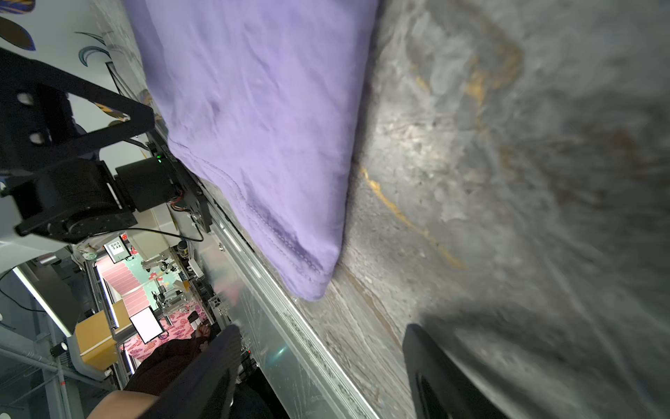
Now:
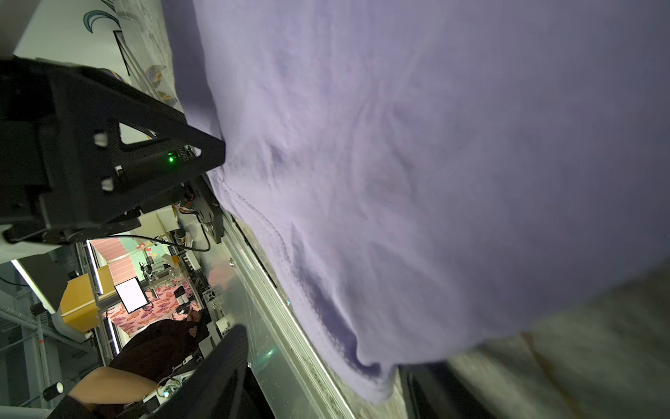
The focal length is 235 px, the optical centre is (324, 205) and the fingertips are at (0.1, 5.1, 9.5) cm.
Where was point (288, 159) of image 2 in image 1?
[222, 106]
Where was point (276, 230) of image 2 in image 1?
[233, 180]
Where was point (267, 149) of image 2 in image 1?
[210, 106]
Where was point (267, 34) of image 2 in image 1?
[190, 12]
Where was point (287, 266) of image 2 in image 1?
[243, 204]
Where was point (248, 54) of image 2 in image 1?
[182, 31]
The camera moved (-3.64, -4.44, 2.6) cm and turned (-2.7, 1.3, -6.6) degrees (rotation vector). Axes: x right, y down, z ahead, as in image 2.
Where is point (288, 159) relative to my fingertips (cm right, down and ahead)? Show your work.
Match in image 1: (222, 106)
Lens distortion: small
With the camera's turn undone = (222, 106) rotated by (2.7, -1.3, 6.6) degrees = (226, 80)
Disparity in y = 80 - 159 = -79 px
Pixels from centre = 80 - 205 = -125 px
Depth = (focal length × move down - pixels from centre × move ahead) / disparity = (235 × (-4.44) - (-125) × 2.6) / (-79) = (-1043.4 - (-325)) / (-79) = -718.4 / (-79) = 9.1 cm
Right of the camera ≈ -1.4 cm
Down from the camera ≈ -1.6 cm
Offset = (right, down, depth) - fingertips = (-1.4, -1.6, 9.1) - (0.1, 5.1, 9.5) = (-1.5, -6.7, -0.4) cm
If I closed now, would that point be between the fingertips? no
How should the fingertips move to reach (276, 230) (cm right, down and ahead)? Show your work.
Match in image 1: (233, 180)
Lens distortion: small
With the camera's turn undone = (233, 180) rotated by (2.7, -1.3, 6.6) degrees = (230, 158)
Disparity in y = 158 - 230 = -72 px
Pixels from centre = 158 - 205 = -47 px
Depth = (focal length × move down - pixels from centre × move ahead) / disparity = (235 × (-4.44) - (-47) × 2.6) / (-72) = (-1043.4 - (-122.2)) / (-72) = -921.2 / (-72) = 12.8 cm
Right of the camera = (x - centre x) × depth / focal length = (276 - 324) × 12.8 / 235 = -2.6 cm
Down from the camera = (y - centre y) × depth / focal length = (230 - 205) × 12.8 / 235 = 1.4 cm
Offset = (right, down, depth) - fingertips = (-2.6, 1.4, 12.8) - (0.1, 5.1, 9.5) = (-2.7, -3.7, 3.3) cm
If I closed now, would that point be between the fingertips? no
